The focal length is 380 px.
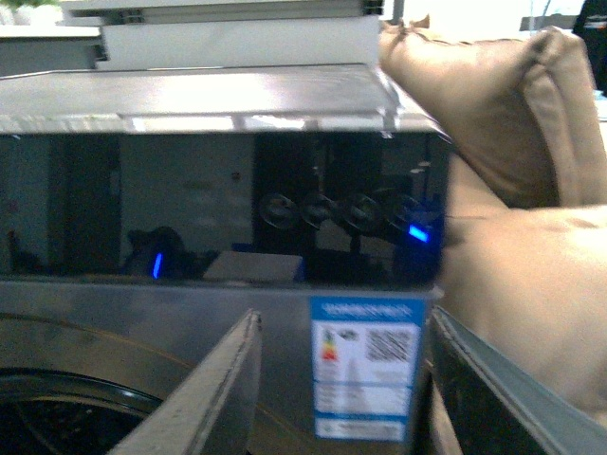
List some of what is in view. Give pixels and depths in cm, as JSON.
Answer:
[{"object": "tan cushion", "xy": [512, 190], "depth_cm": 57.0}, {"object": "energy label", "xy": [365, 379], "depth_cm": 25.3}]

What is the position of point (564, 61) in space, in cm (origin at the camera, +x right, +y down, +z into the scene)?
(31.8, -20.9, 45.6)

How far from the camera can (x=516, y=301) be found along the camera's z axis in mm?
291

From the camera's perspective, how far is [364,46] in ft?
2.093

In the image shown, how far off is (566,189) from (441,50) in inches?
15.52

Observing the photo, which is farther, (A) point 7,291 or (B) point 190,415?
(A) point 7,291

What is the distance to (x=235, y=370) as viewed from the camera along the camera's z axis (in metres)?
0.077

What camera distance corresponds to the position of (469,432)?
8.2 cm

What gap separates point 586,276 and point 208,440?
1.144 feet

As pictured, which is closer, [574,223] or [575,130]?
[574,223]

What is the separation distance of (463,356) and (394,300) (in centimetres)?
14.7

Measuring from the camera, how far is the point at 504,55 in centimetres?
49.8

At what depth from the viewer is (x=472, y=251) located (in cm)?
35.8

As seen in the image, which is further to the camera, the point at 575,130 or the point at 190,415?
the point at 575,130

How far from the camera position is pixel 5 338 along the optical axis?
27.5cm

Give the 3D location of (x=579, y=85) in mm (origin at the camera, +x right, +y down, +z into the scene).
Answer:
(347, -184, 471)

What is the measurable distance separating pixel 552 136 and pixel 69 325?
559 mm

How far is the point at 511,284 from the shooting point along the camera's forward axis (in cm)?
30.3
